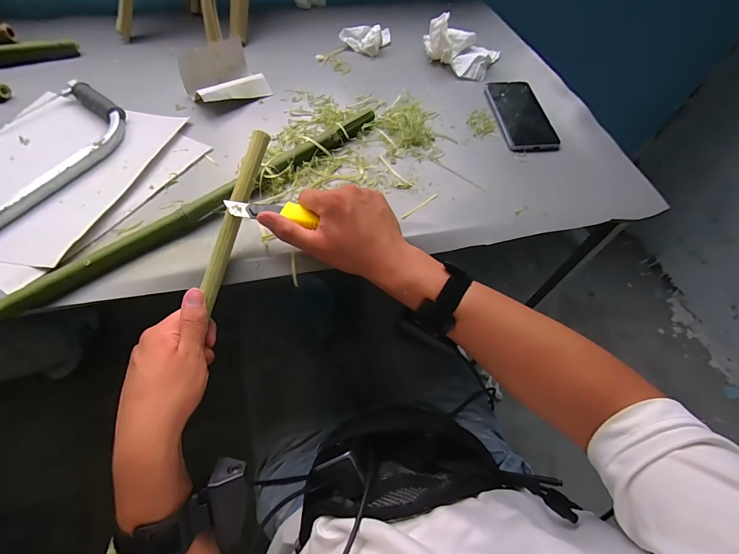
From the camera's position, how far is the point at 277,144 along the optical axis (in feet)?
1.581

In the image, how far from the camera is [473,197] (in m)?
0.442

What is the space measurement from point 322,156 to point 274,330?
0.297 m

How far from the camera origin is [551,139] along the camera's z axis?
497 millimetres

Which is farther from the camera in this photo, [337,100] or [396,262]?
[337,100]

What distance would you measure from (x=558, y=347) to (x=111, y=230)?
1.576 feet

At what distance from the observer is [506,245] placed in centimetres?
149.0

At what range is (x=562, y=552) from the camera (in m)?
0.235

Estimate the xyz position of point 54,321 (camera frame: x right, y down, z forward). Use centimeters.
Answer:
(-88.8, 12.7, 96.6)

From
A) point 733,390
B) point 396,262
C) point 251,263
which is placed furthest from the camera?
point 733,390

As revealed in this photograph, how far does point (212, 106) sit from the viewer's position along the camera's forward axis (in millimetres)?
527

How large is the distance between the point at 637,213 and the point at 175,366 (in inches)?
21.20

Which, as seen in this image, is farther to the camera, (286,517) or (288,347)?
(288,347)

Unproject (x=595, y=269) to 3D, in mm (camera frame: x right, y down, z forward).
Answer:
(990, -33, 1505)

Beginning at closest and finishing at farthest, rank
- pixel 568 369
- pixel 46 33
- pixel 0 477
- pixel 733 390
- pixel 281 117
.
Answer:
pixel 568 369, pixel 281 117, pixel 46 33, pixel 0 477, pixel 733 390

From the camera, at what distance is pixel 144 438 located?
0.862ft

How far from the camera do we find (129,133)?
18.81 inches

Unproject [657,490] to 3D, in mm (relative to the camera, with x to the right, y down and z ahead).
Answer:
(186, 138, 221)

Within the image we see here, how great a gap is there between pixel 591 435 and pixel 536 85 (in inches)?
21.18

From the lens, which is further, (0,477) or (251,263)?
(0,477)

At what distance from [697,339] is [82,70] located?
79.53 inches

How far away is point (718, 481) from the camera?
209 mm

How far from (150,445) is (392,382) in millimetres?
373
